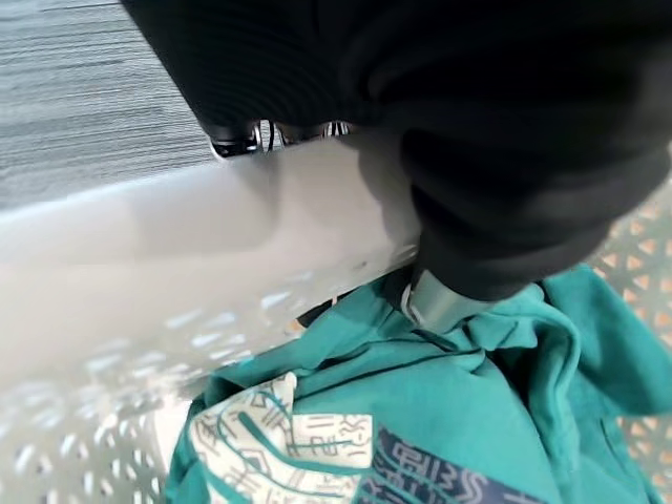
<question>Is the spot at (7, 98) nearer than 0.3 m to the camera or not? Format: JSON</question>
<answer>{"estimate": false}</answer>
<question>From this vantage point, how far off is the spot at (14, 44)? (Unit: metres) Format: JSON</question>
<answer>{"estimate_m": 0.523}</answer>
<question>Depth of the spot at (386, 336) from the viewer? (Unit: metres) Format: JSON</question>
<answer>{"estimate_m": 0.127}</answer>
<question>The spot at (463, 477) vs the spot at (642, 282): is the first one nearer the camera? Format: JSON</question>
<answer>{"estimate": true}</answer>
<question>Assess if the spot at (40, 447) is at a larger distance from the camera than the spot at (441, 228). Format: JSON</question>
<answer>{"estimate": true}</answer>
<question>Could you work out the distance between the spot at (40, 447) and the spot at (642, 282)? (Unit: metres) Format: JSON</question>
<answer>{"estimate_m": 0.221}</answer>
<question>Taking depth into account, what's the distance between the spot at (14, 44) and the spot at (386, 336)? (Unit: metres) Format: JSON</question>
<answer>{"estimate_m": 0.788}</answer>
